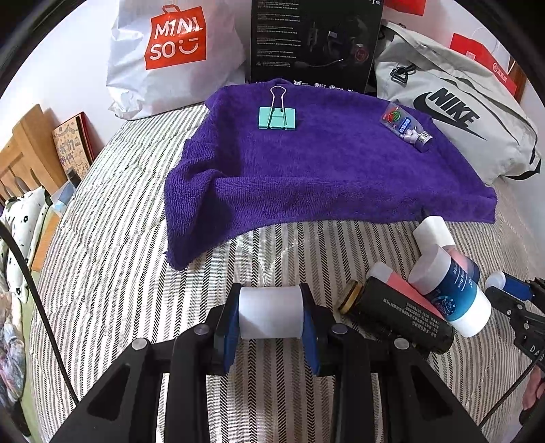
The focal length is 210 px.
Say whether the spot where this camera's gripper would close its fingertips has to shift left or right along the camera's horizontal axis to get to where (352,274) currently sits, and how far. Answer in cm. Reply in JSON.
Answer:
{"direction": "right", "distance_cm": 5.6}

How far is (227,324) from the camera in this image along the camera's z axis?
0.08 meters

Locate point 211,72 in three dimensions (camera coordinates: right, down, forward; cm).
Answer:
(-8.3, -23.6, 22.2)

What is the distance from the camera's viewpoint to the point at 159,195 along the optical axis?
0.17 metres

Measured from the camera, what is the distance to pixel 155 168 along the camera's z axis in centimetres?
18.8

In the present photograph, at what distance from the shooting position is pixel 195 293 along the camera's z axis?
12.4 cm

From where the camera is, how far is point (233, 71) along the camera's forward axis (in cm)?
25.3

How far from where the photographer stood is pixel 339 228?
5.96 inches

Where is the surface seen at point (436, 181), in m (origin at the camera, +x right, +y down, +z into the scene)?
(0.202, -0.067, 0.187)

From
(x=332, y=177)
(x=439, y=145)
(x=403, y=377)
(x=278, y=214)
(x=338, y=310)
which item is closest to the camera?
(x=403, y=377)

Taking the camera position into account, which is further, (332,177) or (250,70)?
(250,70)

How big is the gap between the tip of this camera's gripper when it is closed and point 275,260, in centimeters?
2.0

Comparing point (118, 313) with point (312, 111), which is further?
point (312, 111)

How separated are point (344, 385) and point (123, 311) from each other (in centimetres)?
13.9

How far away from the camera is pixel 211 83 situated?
24.3 centimetres

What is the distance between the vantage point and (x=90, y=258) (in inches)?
5.23

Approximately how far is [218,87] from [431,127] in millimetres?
342

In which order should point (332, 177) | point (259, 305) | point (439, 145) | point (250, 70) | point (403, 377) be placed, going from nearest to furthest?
point (403, 377) → point (259, 305) → point (332, 177) → point (439, 145) → point (250, 70)

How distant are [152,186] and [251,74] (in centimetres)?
25.6

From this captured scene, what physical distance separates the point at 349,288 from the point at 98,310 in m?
0.18

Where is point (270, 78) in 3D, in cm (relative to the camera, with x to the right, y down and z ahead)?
(0.2, -26.6, 27.9)

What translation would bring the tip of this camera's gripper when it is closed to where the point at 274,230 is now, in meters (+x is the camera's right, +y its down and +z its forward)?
(0.004, -0.039, 0.018)

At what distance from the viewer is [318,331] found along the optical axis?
0.08m

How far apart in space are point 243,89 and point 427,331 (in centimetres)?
31.3

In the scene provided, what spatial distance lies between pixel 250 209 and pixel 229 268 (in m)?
0.04

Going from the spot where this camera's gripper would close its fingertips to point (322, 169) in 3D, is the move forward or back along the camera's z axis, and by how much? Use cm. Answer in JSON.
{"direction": "forward", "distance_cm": 5.0}

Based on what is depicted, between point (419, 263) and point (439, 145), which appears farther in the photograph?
point (439, 145)
